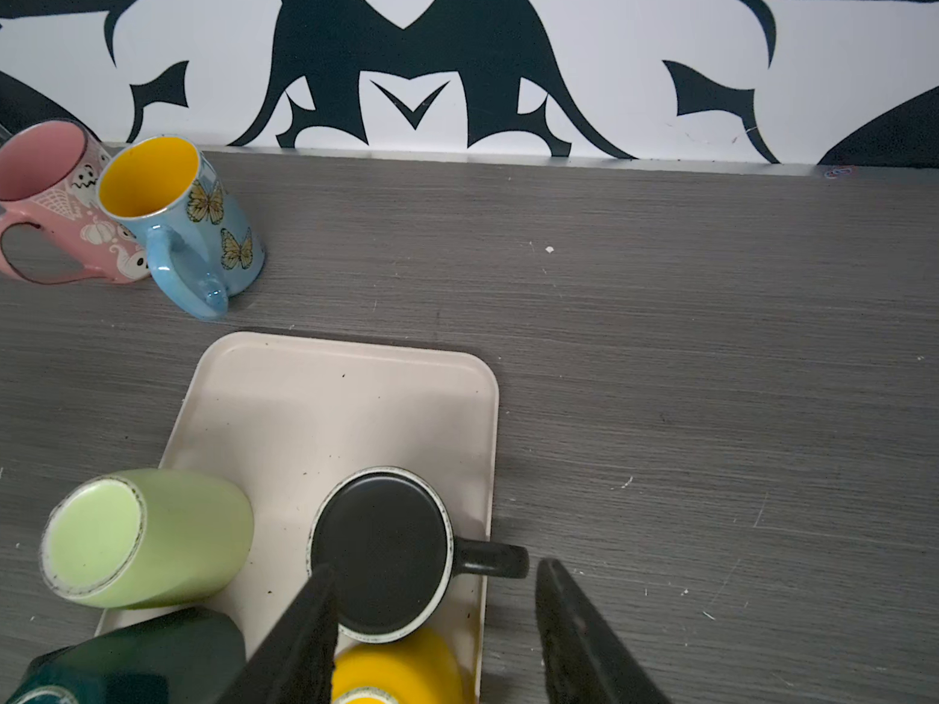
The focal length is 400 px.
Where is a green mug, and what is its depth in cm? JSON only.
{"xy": [148, 534], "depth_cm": 22.5}
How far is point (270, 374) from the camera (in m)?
0.368
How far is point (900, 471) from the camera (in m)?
0.298
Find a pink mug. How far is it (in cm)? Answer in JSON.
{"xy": [40, 175], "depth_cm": 36.6}
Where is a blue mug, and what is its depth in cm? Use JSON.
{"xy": [160, 190], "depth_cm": 36.1}
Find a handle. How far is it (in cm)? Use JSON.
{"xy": [482, 557], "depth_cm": 22.2}
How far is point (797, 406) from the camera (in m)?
0.323
